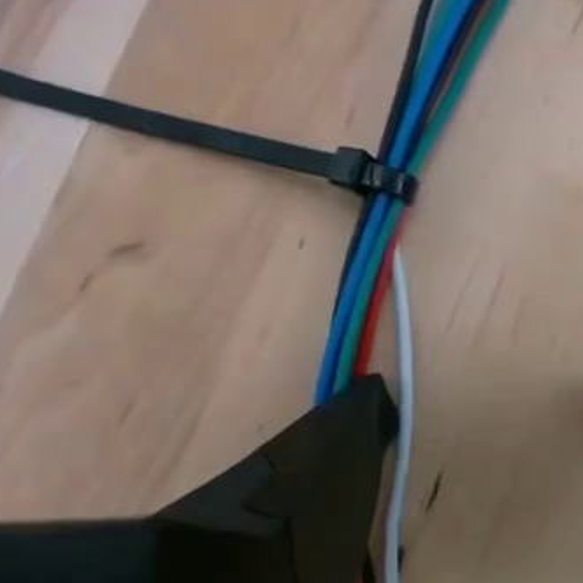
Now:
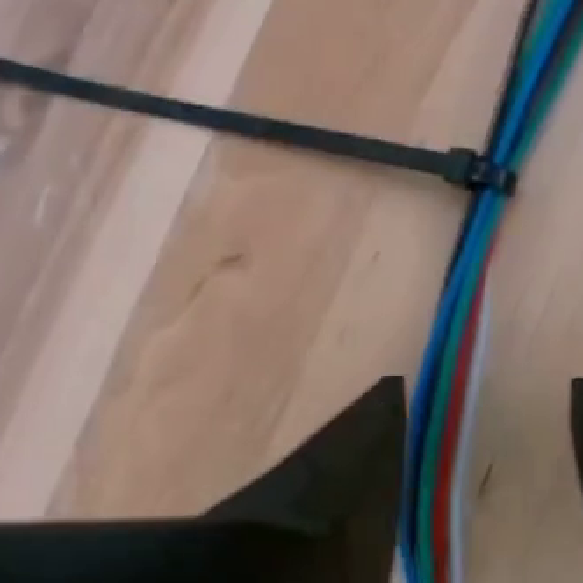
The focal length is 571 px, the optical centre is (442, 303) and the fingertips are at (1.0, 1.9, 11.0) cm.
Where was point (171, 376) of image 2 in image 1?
[57, 381]
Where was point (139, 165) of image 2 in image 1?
[0, 148]
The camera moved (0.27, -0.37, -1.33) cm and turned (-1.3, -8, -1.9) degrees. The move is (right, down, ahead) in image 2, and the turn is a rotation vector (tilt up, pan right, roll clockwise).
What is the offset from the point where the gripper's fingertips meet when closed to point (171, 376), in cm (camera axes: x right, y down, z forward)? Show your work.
In image 1: (57, 381)
Lens distortion: too large to triangulate
Estimated depth ≈ 12.9 cm
Right of the camera = (x − centre x) × depth / focal length = (171 − 442) × 12.9 / 571 = -6.1 cm
Down from the camera = (y − centre y) × depth / focal length = (376 − 303) × 12.9 / 571 = 1.6 cm
From the fingertips = (right, down, depth) − fingertips = (-6.1, 1.6, 12.9) − (1.0, 1.9, 11.0) = (-7.1, -0.3, 1.9) cm
Would the fingertips close on that exact spot? no
